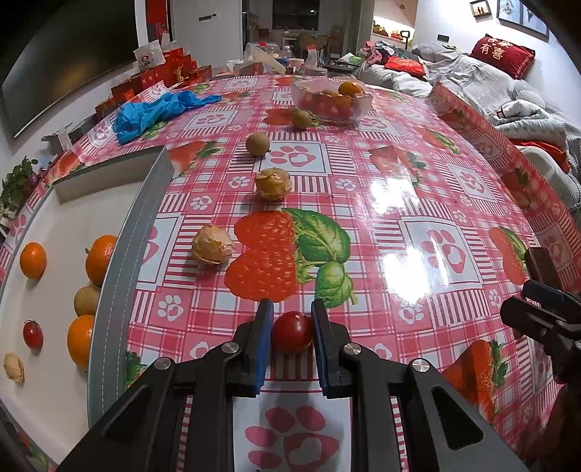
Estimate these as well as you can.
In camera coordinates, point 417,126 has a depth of 12.7 inches.
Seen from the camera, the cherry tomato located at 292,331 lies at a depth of 4.3 inches.
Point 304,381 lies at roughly 4.1 inches from the camera.
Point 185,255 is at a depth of 5.8 inches.
